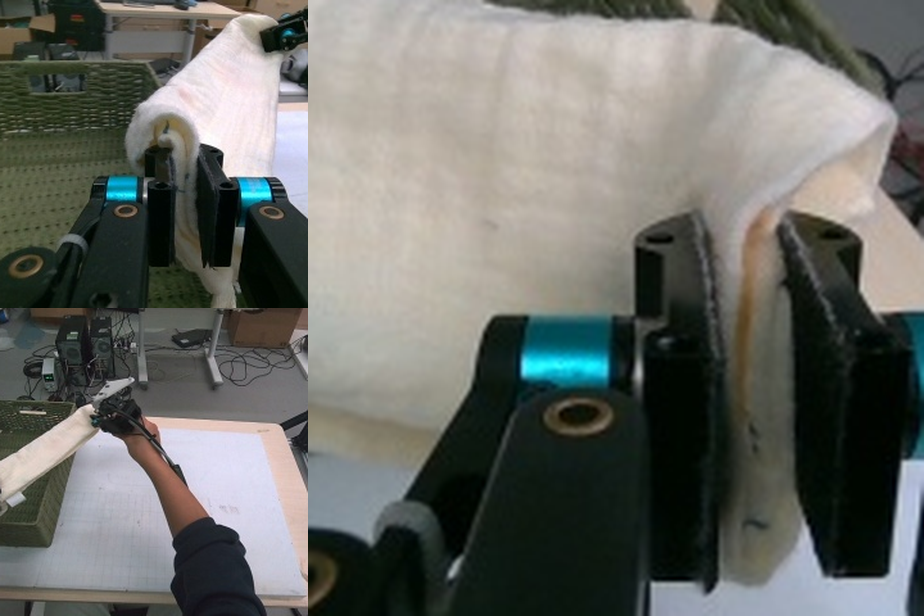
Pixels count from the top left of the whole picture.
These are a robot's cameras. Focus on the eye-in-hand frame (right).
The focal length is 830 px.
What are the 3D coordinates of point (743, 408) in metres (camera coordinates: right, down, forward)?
(0.014, 0.011, 0.091)

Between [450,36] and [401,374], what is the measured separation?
50 mm

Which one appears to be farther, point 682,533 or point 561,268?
point 561,268

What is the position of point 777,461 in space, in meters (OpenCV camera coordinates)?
(0.017, 0.016, 0.089)

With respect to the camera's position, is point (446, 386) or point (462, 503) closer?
point (462, 503)

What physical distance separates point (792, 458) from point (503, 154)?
5.9 centimetres

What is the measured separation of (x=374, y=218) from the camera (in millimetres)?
122

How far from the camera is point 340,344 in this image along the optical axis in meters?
0.123

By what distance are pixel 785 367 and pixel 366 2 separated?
81mm

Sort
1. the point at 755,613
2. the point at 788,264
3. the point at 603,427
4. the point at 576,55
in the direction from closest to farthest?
1. the point at 603,427
2. the point at 788,264
3. the point at 576,55
4. the point at 755,613

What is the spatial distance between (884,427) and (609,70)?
6.2 cm

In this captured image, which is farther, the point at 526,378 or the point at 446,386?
the point at 446,386

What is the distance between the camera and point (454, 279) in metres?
0.125

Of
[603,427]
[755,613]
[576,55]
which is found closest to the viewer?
[603,427]

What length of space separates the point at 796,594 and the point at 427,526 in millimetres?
245

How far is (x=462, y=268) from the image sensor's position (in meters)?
0.125

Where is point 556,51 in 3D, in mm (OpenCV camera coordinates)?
(-8, -36, 113)

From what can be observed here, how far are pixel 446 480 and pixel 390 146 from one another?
6.4cm

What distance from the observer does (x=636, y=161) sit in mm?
116

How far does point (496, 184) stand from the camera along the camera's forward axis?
0.119m

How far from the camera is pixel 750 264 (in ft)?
0.316

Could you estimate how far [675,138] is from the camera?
0.112 meters

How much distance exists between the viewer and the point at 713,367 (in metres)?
0.076
